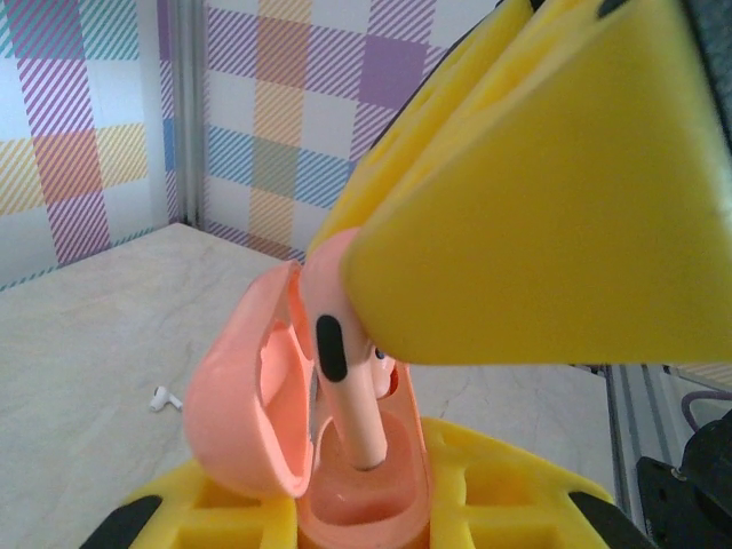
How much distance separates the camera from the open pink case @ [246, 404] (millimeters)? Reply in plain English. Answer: It's about 58mm away.
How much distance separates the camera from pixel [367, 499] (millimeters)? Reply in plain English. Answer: It's about 70mm away.
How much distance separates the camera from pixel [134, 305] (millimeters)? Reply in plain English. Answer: It's about 556mm away.
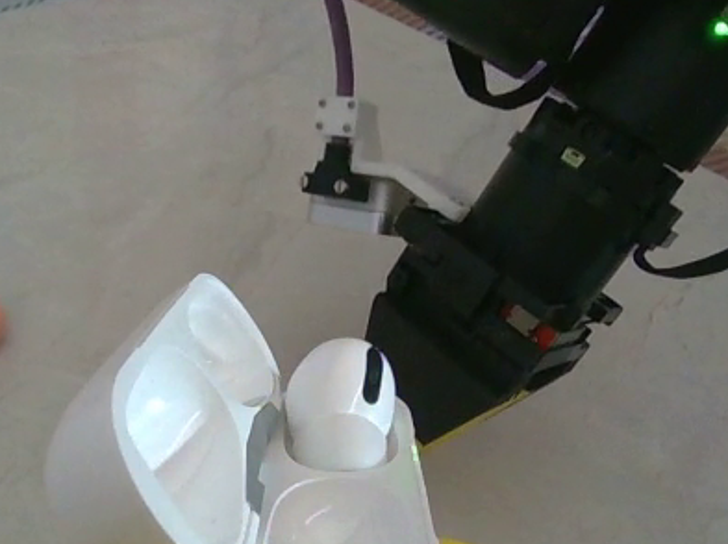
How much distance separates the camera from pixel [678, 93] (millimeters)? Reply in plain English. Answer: It's about 233mm away.
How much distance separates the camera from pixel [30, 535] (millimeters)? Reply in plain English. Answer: It's about 267mm away.
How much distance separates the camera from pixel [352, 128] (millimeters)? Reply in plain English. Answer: It's about 288mm away.
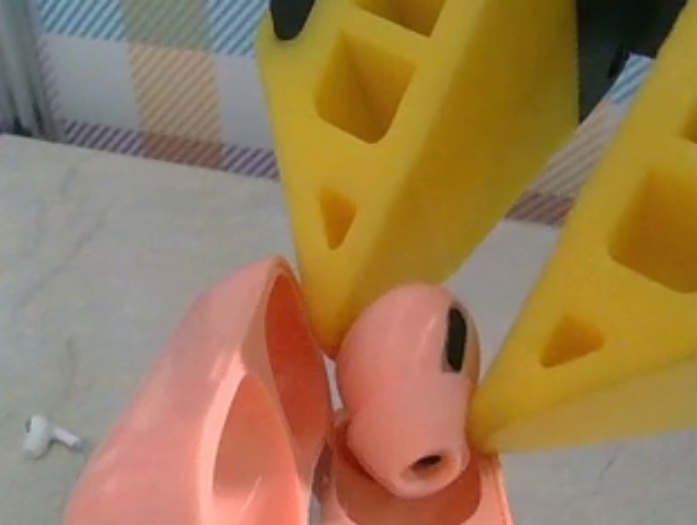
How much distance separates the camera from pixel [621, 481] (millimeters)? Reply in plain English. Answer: It's about 456mm away.
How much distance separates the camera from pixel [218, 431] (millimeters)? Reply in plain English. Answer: It's about 63mm away.
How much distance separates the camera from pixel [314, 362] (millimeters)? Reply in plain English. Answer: It's about 99mm away.
